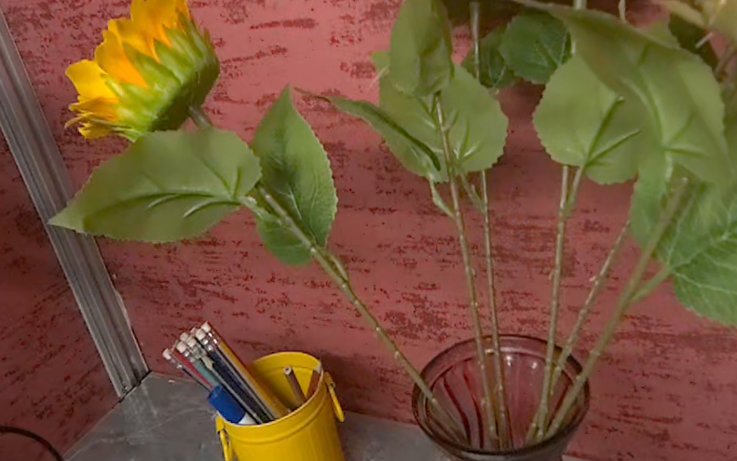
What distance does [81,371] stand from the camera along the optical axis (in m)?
0.801

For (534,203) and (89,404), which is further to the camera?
(89,404)

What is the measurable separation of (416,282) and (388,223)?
59mm

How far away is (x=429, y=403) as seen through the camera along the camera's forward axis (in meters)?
0.354

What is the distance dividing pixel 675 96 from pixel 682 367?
14.29 inches

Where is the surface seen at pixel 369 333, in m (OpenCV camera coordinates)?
(0.002, 0.100, 0.642)

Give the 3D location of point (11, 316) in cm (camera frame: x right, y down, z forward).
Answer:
(-40.0, 9.1, 72.2)

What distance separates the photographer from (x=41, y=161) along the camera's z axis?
2.363 feet

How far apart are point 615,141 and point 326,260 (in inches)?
6.40

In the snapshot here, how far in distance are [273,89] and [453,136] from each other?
0.777 ft

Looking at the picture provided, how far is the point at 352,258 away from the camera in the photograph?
0.605 metres

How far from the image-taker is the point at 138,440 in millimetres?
710

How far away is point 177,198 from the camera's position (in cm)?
31.4

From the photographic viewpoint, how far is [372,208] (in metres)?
0.567

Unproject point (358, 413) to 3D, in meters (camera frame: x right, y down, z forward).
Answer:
(-0.010, 0.190, 0.691)

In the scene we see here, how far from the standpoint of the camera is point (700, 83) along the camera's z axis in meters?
0.186

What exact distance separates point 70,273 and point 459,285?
0.491m

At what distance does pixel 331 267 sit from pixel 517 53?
0.156 metres

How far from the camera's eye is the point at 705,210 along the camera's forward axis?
24.3 cm
